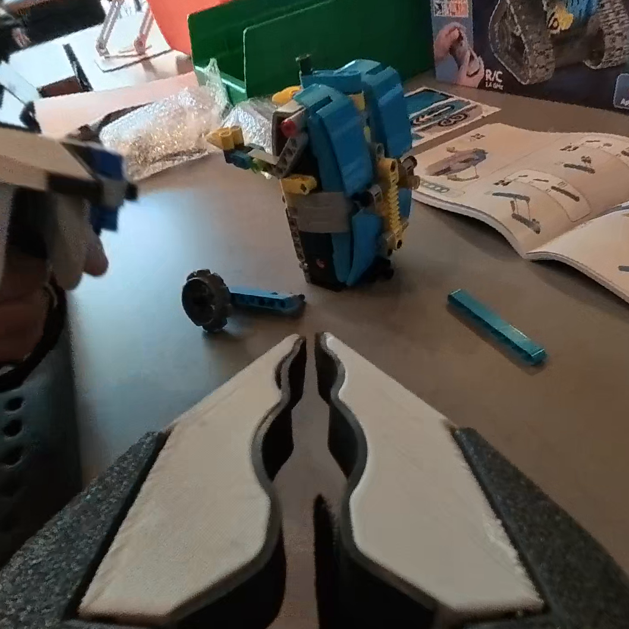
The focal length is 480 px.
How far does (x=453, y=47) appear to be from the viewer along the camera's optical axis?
0.57 meters

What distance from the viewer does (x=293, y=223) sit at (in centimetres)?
31.8

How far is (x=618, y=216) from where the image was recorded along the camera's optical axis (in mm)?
309

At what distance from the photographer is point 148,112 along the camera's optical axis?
60.4 centimetres

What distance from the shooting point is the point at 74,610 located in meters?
0.06

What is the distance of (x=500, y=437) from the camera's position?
217 millimetres

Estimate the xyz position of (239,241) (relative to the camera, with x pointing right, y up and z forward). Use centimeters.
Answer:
(-6.2, 5.6, 41.6)

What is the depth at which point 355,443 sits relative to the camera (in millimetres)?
94

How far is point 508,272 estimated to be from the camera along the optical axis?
0.31 meters

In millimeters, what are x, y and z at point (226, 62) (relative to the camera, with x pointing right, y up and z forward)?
(-119, 334, 721)

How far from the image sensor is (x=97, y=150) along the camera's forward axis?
16.1cm

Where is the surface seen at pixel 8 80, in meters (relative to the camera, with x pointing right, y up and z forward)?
(-0.559, 0.412, 0.960)
